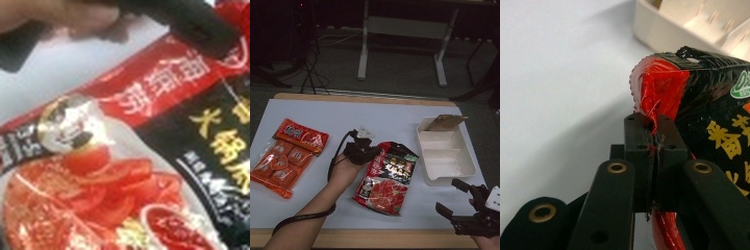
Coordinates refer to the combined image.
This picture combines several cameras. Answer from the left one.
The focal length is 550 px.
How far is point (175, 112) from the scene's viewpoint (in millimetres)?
320

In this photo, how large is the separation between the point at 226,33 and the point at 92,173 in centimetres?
11.4

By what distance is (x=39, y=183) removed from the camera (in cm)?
30.5

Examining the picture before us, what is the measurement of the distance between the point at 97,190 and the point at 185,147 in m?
0.053

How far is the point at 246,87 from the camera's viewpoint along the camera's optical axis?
12.41 inches

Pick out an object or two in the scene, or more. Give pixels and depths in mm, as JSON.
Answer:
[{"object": "packet", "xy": [185, 165], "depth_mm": 295}]

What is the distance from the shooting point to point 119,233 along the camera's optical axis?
0.276 metres

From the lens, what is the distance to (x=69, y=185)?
11.81 inches

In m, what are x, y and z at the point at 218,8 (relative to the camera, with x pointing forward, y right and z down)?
(0.326, 0.056, -0.070)

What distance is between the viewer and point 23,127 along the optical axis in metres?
0.333

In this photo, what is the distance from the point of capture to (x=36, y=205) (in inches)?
11.60

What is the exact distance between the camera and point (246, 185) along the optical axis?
27.6 centimetres

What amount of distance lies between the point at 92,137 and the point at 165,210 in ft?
0.213

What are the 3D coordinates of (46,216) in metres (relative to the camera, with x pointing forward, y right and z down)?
(0.290, -0.041, 0.047)
